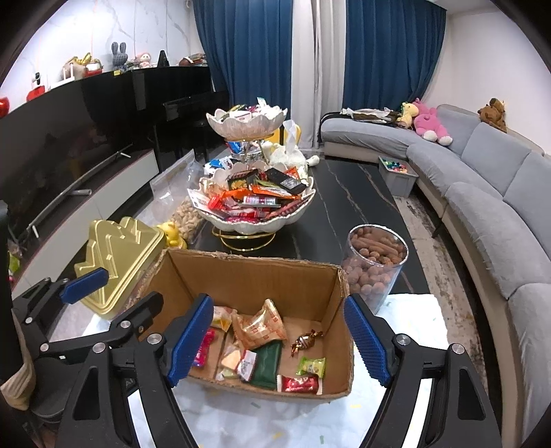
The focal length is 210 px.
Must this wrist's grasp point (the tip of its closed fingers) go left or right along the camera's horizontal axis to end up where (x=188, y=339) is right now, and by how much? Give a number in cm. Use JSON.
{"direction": "left", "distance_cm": 4.0}

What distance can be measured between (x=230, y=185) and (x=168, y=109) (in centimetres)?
124.1

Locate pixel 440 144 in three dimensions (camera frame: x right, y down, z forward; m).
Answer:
(1.551, -0.888, 1.452)

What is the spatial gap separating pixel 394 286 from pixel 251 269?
0.313 meters

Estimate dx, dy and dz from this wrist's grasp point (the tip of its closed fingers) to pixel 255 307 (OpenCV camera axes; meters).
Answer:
(-0.039, 0.074, 0.192)

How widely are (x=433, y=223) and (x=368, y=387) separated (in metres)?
1.382

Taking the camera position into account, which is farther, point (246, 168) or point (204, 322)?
point (246, 168)

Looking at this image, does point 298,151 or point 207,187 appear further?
point 298,151

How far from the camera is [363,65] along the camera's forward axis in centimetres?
161.1

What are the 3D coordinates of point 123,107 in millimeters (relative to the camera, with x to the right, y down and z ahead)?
(-1213, -1008, 1084)

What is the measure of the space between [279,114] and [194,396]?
0.559m

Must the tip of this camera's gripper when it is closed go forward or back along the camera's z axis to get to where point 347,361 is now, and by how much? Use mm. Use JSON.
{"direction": "forward", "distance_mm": 31}

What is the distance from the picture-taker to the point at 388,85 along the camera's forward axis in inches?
67.59

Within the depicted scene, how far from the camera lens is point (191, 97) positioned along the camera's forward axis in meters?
1.436

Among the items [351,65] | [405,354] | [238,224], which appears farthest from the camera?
[351,65]

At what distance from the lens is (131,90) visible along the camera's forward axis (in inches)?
40.62

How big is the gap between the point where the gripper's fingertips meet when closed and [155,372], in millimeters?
88

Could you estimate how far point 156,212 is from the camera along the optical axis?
1.501ft

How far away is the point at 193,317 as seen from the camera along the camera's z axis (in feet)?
0.294

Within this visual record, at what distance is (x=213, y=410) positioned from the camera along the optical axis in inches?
8.69

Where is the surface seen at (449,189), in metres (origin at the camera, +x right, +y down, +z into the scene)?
(0.929, -0.260, 0.855)

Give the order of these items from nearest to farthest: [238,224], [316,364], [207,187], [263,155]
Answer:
1. [316,364]
2. [238,224]
3. [207,187]
4. [263,155]

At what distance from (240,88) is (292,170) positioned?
2.153 meters

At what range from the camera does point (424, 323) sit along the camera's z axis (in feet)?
1.009

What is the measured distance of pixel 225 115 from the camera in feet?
1.438

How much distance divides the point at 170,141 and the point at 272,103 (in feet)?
3.955

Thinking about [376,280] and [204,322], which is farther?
[376,280]
